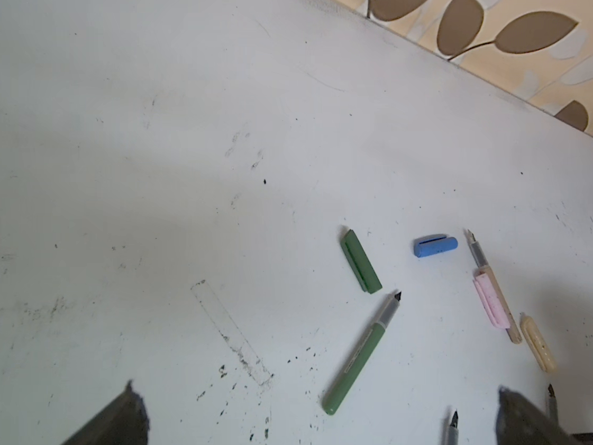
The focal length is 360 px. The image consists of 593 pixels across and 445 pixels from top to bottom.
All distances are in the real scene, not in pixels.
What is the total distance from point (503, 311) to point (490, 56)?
0.412 metres

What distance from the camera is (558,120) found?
63.1cm

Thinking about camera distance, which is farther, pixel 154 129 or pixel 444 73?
pixel 444 73

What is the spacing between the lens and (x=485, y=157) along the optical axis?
48.3 centimetres

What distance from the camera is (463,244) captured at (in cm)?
39.8

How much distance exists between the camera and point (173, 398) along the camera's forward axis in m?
0.239

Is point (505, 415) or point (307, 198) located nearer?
point (505, 415)

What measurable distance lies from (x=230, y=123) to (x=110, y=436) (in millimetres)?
283

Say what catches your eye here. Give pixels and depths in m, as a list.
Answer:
- pink cap (490,300): 0.373 m
- tan pen (477,254): 0.395 m

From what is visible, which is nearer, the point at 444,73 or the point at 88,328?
the point at 88,328

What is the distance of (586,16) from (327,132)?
1.516 ft

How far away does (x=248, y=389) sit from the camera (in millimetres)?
257

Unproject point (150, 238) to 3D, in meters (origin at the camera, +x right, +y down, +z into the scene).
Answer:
(-0.106, 0.010, 0.269)

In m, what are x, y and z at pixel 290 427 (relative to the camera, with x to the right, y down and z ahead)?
(-0.003, 0.136, 0.258)

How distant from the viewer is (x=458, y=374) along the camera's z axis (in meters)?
0.331

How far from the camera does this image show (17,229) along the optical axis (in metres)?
0.240

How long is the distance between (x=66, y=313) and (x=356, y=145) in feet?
0.963

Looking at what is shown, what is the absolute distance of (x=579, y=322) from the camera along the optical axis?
0.433 metres
